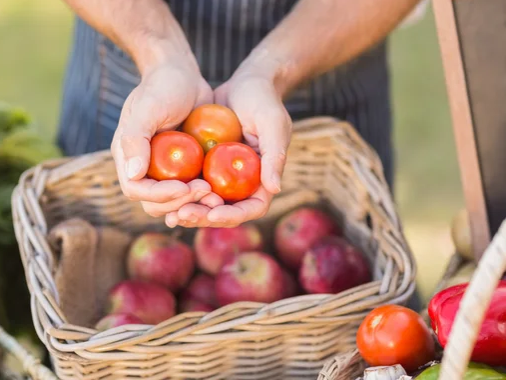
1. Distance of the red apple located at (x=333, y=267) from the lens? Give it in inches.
48.5
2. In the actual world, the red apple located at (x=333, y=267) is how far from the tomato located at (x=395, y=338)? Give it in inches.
8.5
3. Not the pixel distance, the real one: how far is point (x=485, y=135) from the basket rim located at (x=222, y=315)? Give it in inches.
12.7
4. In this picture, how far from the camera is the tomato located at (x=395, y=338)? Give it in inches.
40.4
